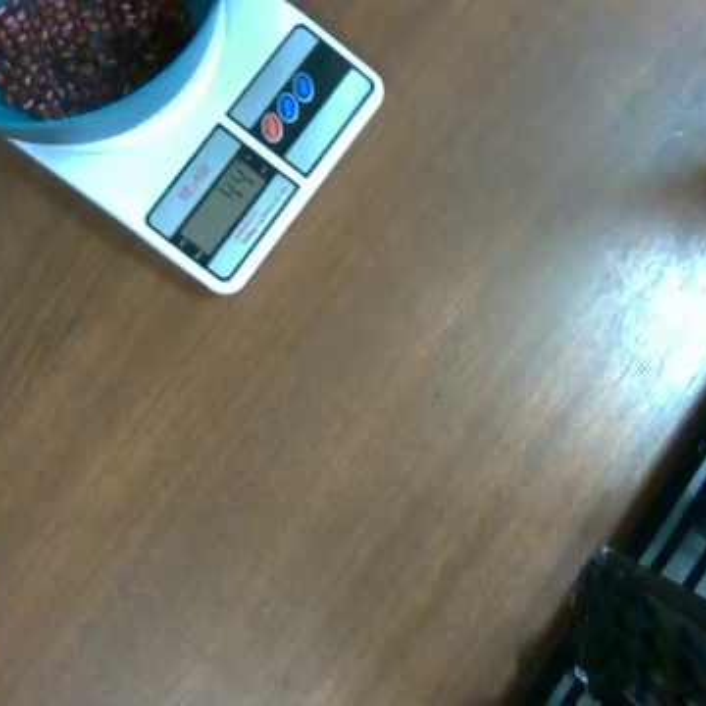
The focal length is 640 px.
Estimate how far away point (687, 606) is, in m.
0.07
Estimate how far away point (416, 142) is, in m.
0.37
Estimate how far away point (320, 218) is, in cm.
36.5
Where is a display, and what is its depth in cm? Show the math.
Location: (240, 185)
Edge pixels: (195, 243), (252, 168)
Span in pixels = √((252 − 195)² + (243 − 168)²) = 94 px
Physical span ≈ 5.1 cm
Distance from the camera = focal length × physical span ÷ span in pixels = 640 × 5.1 ÷ 94 = 34.7 cm
